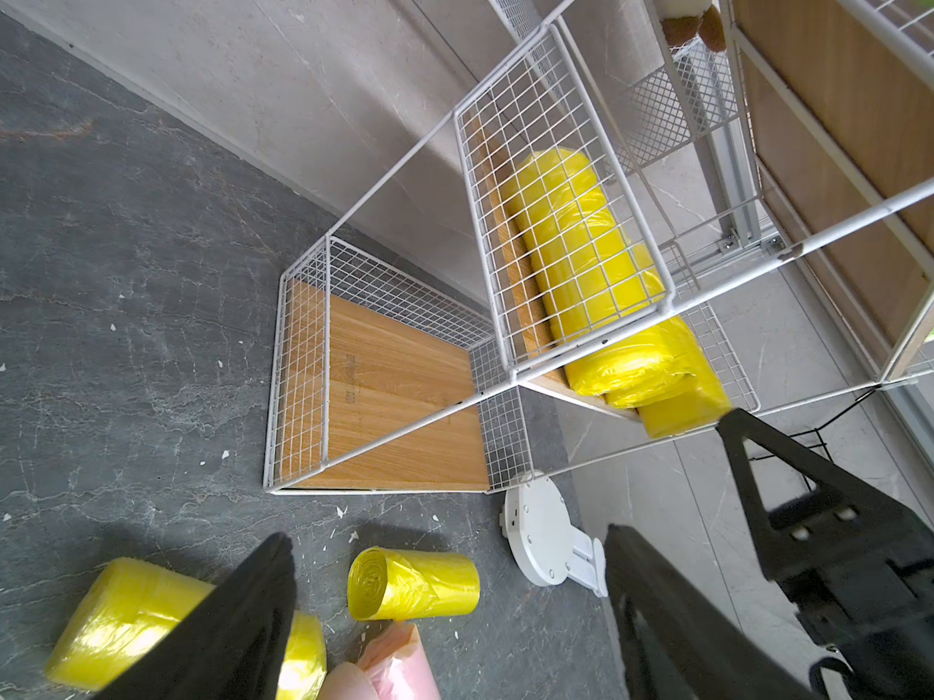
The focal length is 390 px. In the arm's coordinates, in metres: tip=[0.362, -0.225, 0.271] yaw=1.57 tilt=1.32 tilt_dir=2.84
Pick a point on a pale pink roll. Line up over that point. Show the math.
Pale pink roll: pixel (393, 662)
Spot straight below the gripper: (144, 630)
Offset right in the picture ≈ 0.178 m
Offset up in the picture ≈ -0.006 m
Picture right, in the arm's axes = (cos(yaw), sin(yaw)) = (cos(1.57), sin(1.57)) = (0.001, 1.000)
Picture up, in the arm's axes = (-sin(yaw), cos(yaw)) = (-1.000, 0.001)
Move = offset right × picture right + offset up × picture up = 0.178 × (0.001, 1.000) + (-0.006) × (-1.000, 0.001) = (0.006, 0.178) m
New position = tip + move = (0.362, -0.225) + (0.006, 0.178) = (0.368, -0.047) m
Distance to move = √(0.006² + 0.178²) = 0.178 m
Lined up already (within 0.02 m)? 0.178 ≥ 0.02, so no
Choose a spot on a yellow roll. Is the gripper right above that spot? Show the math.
Yellow roll: pixel (401, 584)
Spot straight below the gripper: (144, 630)
Offset right in the picture ≈ 0.168 m
Offset up in the picture ≈ 0.040 m
Picture right, in the arm's axes = (cos(yaw), sin(yaw)) = (cos(1.57), sin(1.57)) = (0.001, 1.000)
Picture up, in the arm's axes = (-sin(yaw), cos(yaw)) = (-1.000, 0.001)
Move = offset right × picture right + offset up × picture up = 0.168 × (0.001, 1.000) + 0.040 × (-1.000, 0.001) = (-0.040, 0.168) m
New position = tip + move = (0.362, -0.225) + (-0.040, 0.168) = (0.322, -0.057) m
Distance to move = √((-0.040)² + 0.168²) = 0.173 m
Lined up (within 0.02 m)? 0.173 ≥ 0.02, so no
